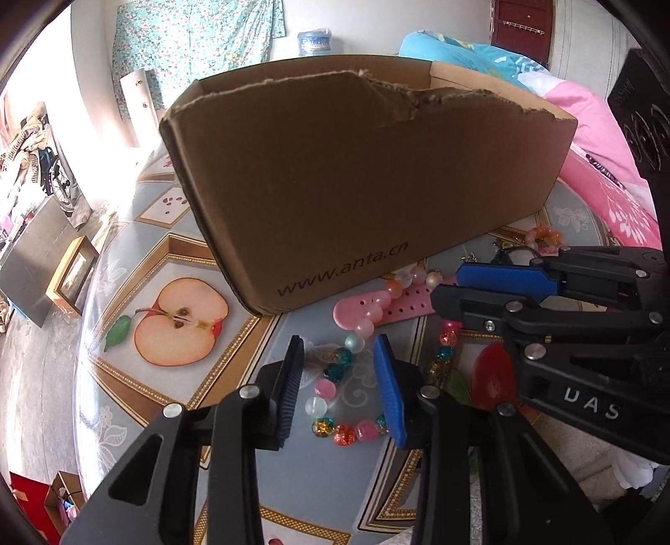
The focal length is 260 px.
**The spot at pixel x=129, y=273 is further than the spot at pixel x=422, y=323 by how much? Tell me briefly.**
0.022 metres.

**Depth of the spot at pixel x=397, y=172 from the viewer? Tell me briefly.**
Estimated at 0.097 metres.

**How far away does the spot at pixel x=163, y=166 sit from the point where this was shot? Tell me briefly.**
That's 0.281 metres.

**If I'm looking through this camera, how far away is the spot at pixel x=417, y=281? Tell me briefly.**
Roughly 0.146 metres from the viewpoint.

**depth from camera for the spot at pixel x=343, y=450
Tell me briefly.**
It's roughly 0.099 metres from the lens.

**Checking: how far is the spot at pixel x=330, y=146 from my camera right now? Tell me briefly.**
I'd estimate 0.077 metres.

